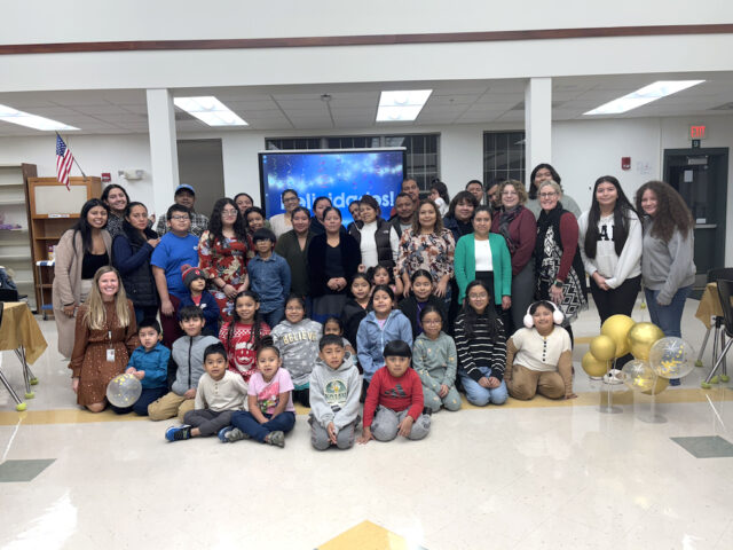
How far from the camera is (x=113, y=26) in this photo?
4801 millimetres

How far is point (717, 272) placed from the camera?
167 inches

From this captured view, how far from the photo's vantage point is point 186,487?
253cm

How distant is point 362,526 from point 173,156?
3970mm

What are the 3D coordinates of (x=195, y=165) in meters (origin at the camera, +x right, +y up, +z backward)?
(-3.38, 2.16, -10.53)

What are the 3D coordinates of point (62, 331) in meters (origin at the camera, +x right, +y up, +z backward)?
(-2.22, -0.41, -3.89)

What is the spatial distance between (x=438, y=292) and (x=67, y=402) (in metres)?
2.81

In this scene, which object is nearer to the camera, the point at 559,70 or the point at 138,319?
the point at 138,319

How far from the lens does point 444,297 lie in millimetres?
3963

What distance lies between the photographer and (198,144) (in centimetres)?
1025

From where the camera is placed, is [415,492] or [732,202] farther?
[732,202]

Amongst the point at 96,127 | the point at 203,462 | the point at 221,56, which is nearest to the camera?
the point at 203,462

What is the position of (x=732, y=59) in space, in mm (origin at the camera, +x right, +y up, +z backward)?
(3363, 1984, -4902)

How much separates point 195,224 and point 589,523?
11.5 ft

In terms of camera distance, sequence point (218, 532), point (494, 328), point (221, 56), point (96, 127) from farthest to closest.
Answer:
point (96, 127) > point (221, 56) > point (494, 328) > point (218, 532)

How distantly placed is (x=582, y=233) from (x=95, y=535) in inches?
136

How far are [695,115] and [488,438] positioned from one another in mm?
7670

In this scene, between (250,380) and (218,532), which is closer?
(218,532)

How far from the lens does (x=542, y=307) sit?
3.50 metres

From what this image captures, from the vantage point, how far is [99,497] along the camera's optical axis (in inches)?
97.2

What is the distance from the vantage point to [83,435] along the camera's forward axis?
10.6 feet

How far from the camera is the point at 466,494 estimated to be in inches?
94.0

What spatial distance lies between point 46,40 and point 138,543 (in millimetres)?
4596
